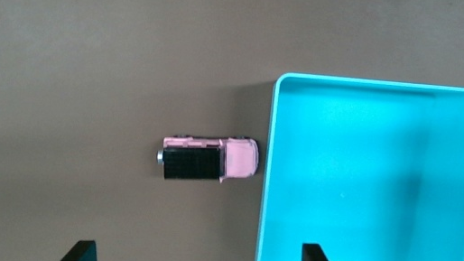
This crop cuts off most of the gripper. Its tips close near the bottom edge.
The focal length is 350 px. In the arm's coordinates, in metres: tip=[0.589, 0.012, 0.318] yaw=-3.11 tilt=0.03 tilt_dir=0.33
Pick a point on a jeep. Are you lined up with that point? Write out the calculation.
Jeep: at (205, 162)
Going straight down, the gripper lands at: (222, 137)
Gap right in the picture ≈ -0.021 m
Gap up in the picture ≈ -0.025 m
Picture right, in the arm's axes = (cos(yaw), sin(yaw)) = (cos(-3.11), sin(-3.11)) = (-1.000, -0.032)
Picture up, in the arm's axes = (-sin(yaw), cos(yaw)) = (0.032, -1.000)
Move = gap right * picture right + gap up * picture up = -0.021 * (-1.000, -0.032) + (-0.025) * (0.032, -1.000) = (0.020, 0.026) m
New position = tip + move = (0.589, 0.012) + (0.020, 0.026) = (0.609, 0.038) m
Distance to move = sqrt(0.020^2 + 0.026^2) = 0.033 m
Lined up (within 0.02 m)? 0.033 >= 0.02, so no
